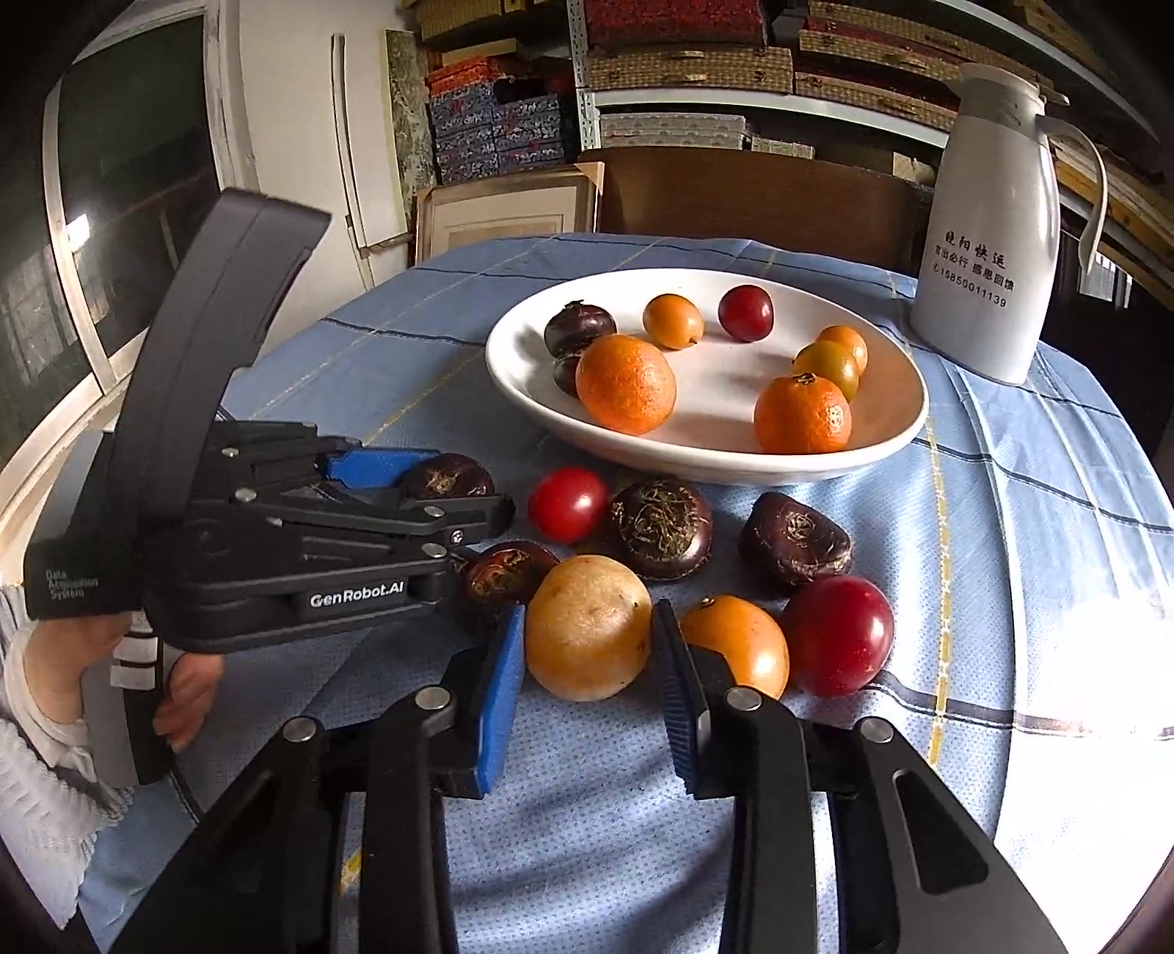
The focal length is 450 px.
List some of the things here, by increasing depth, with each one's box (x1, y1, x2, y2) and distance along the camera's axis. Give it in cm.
1. orange tomato: [680, 595, 790, 699], 10.9 cm
2. red tomato: [781, 575, 894, 697], 11.1 cm
3. orange tomato: [754, 374, 852, 454], 16.7 cm
4. red tomato: [528, 467, 610, 545], 16.8 cm
5. orange tomato: [575, 335, 677, 435], 18.3 cm
6. orange tomato: [792, 340, 859, 402], 20.6 cm
7. white oval plate: [486, 269, 928, 486], 21.4 cm
8. orange tomato: [817, 325, 869, 376], 22.7 cm
9. orange tomato: [643, 293, 704, 350], 26.3 cm
10. red tomato: [718, 285, 774, 343], 26.9 cm
11. wooden chair: [580, 147, 928, 274], 80.7 cm
12. wooden picture frame: [415, 162, 604, 263], 104.7 cm
13. blue patterned box: [435, 136, 497, 167], 114.5 cm
14. blue patterned box: [440, 153, 499, 185], 116.8 cm

